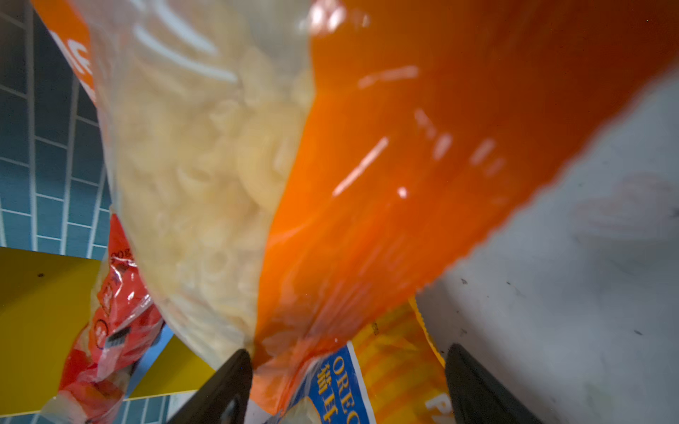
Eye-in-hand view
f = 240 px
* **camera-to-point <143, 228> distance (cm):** 8.5
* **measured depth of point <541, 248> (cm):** 14.4
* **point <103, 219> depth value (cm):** 49.0
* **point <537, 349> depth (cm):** 13.4
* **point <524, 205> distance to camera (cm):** 15.6
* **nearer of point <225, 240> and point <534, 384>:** point <225, 240>
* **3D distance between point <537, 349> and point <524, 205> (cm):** 8.1
